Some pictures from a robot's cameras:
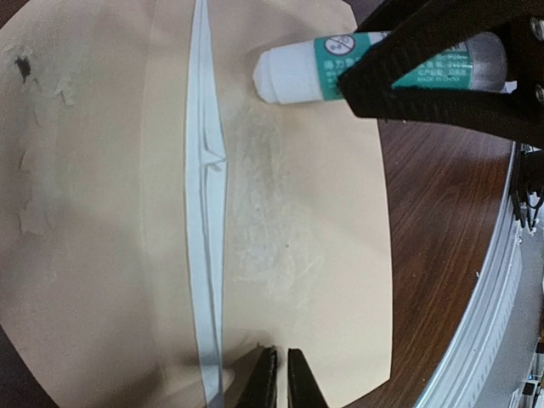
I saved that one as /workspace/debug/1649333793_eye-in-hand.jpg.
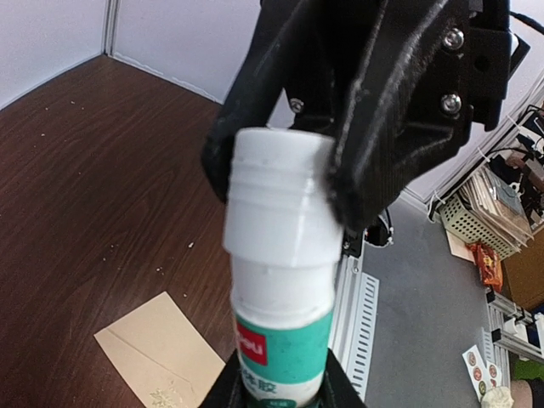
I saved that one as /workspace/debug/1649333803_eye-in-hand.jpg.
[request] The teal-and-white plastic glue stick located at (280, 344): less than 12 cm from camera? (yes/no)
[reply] yes
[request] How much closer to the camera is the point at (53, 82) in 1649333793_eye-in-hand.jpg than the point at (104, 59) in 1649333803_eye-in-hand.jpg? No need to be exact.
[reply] 52 cm
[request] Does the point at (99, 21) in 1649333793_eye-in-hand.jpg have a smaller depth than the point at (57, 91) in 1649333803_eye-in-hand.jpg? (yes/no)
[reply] yes
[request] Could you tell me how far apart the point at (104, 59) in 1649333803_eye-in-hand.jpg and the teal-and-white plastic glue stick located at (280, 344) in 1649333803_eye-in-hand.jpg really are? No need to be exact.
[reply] approximately 83 cm
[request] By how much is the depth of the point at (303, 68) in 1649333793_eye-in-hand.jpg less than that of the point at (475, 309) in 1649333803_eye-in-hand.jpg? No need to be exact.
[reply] 46 cm
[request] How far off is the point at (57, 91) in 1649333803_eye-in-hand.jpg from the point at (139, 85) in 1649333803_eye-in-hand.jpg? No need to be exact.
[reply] approximately 20 cm
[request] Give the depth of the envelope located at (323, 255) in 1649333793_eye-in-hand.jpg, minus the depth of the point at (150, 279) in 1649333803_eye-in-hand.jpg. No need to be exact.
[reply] -23 cm
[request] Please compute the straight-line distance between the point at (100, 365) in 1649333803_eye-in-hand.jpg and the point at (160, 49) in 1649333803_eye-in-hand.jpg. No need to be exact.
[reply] approximately 72 cm
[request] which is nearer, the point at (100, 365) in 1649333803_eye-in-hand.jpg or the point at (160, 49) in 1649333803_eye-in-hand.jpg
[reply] the point at (100, 365) in 1649333803_eye-in-hand.jpg
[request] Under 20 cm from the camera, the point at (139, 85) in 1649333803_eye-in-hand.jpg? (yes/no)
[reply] no
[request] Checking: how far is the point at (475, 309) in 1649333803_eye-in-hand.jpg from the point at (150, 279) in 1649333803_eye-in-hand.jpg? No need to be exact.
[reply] approximately 68 cm
